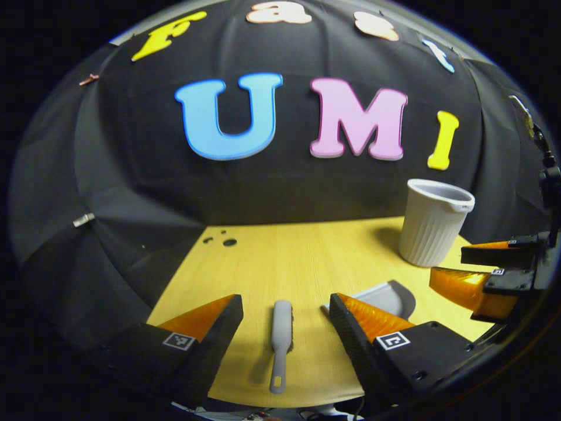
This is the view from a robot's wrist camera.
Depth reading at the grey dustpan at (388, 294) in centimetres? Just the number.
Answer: 35.9
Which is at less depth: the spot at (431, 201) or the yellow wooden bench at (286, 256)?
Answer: spot at (431, 201)
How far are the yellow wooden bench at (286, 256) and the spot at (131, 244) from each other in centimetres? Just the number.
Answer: 57.4
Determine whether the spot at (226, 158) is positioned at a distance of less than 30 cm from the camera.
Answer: Nope
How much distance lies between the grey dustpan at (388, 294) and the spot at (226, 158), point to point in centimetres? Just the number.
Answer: 63.2
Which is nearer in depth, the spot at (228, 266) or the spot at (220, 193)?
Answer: spot at (228, 266)
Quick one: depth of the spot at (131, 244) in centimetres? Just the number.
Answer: 52.1
